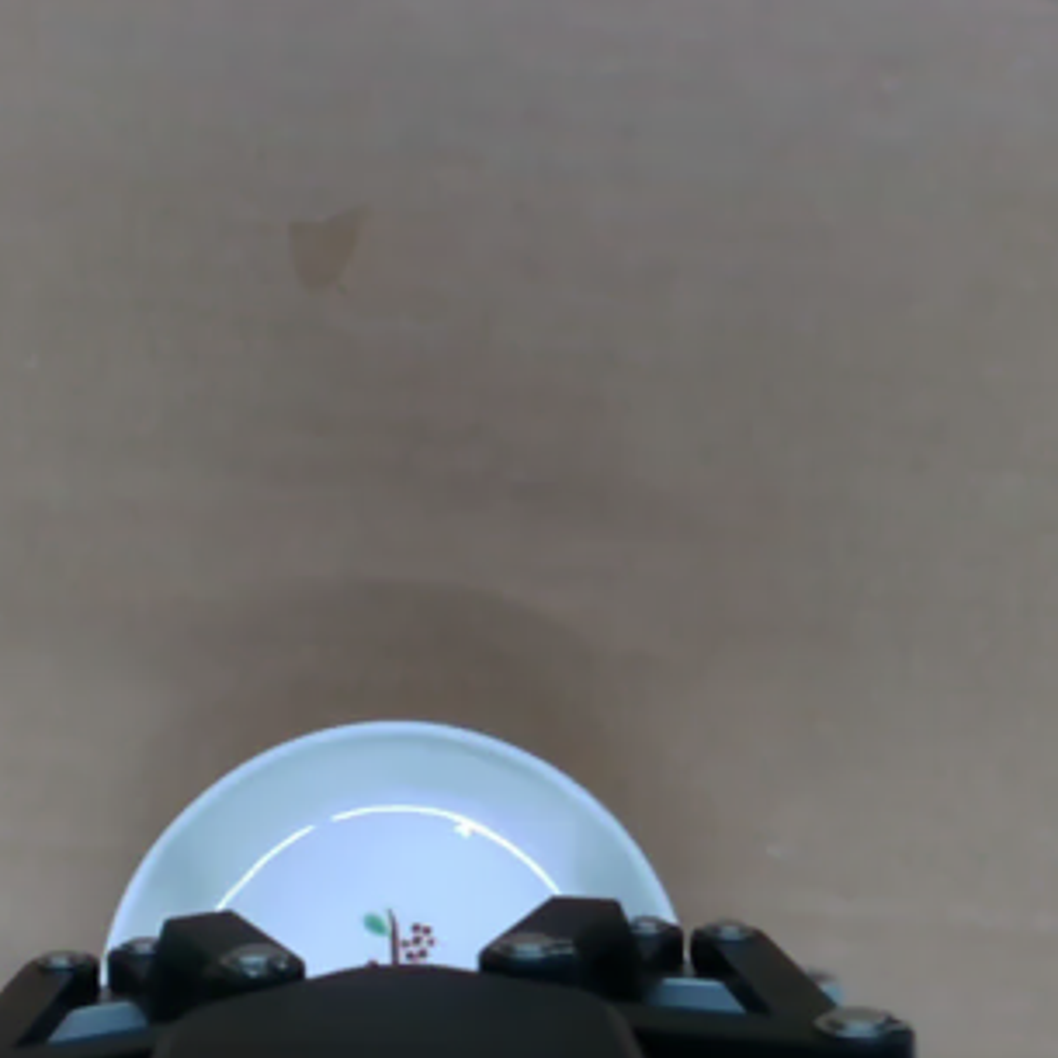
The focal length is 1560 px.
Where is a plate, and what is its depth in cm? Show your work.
Pixel: (397, 834)
Edge pixels: (146, 857), (625, 835)
Span in the image = sqrt((625 - 146)^2 + (857 - 835)^2) = 480 px
Real span: about 8.3 cm
Depth = focal length * real span / span in the image = 1560 * 8.3 / 480 = 27.0 cm
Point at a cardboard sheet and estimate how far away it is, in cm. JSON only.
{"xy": [587, 313], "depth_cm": 27.6}
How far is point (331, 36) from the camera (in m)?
0.272
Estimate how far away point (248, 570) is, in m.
0.283
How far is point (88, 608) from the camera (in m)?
0.285
